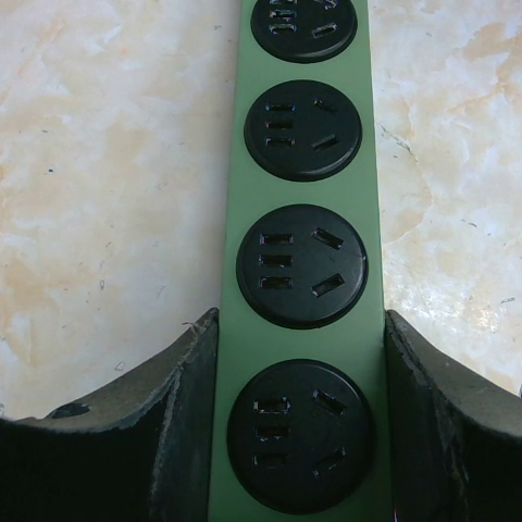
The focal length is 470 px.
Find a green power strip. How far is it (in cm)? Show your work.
Position in the image: (259, 343)
Edges: (224, 260), (381, 260)
Size in pixels = 381 - 224 = 157 px
Real size ≈ 4.4 cm
Depth = focal length × real size / size in pixels = 470 × 4.4 / 157 = 13.2 cm
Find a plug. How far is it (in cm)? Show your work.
Position in the image: (303, 129)
Edges: (245, 130), (361, 130)
Size in pixels = 361 - 245 = 116 px
Real size ≈ 3.6 cm
Depth = focal length × real size / size in pixels = 470 × 3.6 / 116 = 14.6 cm
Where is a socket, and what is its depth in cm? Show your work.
Position in the image: (300, 419)
Edges: (227, 437), (374, 437)
Size in pixels = 374 - 227 = 147 px
Real size ≈ 3.6 cm
Depth = focal length × real size / size in pixels = 470 × 3.6 / 147 = 11.5 cm
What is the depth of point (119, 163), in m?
0.17
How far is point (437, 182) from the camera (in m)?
0.19
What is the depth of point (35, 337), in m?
0.15
